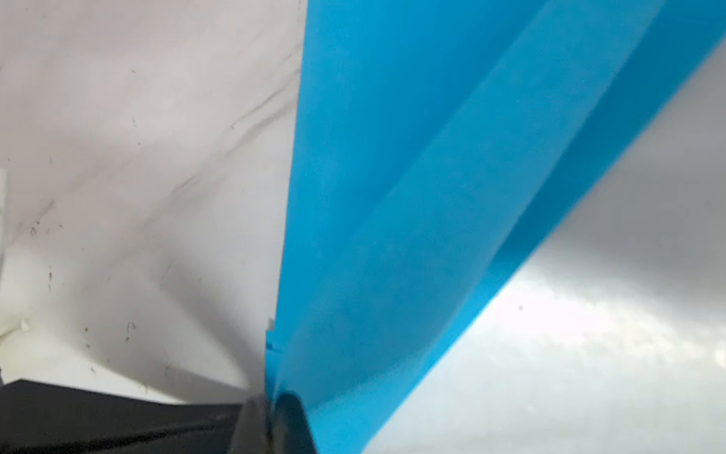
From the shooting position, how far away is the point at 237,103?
135 millimetres

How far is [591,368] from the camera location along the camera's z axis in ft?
0.42

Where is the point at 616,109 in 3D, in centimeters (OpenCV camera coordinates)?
(4.6, -2.2, 10.5)

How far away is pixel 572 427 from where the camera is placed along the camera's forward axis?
0.443ft

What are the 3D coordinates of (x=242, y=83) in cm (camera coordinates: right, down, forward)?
(-3.2, -3.6, 13.2)

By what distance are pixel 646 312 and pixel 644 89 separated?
0.139ft

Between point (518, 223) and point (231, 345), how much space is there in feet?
0.32

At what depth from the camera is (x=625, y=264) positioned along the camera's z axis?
11.7 centimetres

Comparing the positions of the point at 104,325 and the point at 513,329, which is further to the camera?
the point at 104,325

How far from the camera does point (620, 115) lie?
0.11 metres

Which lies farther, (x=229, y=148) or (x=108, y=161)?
(x=108, y=161)

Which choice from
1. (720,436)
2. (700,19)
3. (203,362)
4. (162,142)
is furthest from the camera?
(203,362)

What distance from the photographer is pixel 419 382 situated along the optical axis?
14.6 centimetres

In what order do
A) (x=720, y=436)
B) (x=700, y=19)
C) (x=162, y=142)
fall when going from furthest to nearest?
(x=162, y=142) > (x=720, y=436) > (x=700, y=19)

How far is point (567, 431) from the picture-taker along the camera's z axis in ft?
0.45

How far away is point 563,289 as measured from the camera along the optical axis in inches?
4.88

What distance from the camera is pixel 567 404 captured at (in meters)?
0.13

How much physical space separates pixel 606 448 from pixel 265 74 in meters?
0.11

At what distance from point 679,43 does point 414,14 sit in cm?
4.6

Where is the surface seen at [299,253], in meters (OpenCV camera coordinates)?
(-0.018, 0.006, 0.145)

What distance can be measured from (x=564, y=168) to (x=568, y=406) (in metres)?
0.05

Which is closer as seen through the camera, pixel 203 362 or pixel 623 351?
pixel 623 351

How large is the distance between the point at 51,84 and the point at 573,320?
167 mm
